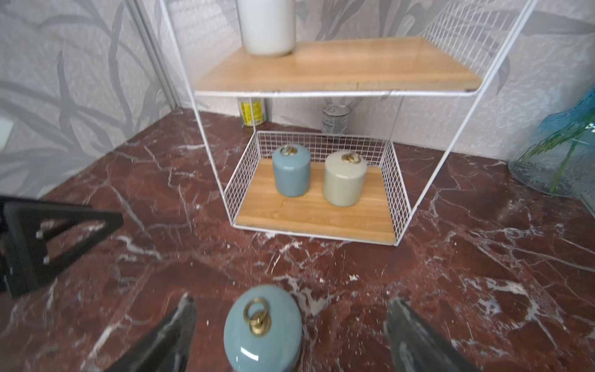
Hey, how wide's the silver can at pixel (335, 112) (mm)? 68 millimetres
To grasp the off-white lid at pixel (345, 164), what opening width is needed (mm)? 50 millimetres
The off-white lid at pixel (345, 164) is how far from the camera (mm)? 362 millimetres
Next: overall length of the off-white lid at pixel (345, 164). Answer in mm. 72 millimetres
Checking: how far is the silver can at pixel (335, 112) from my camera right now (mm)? 572 millimetres
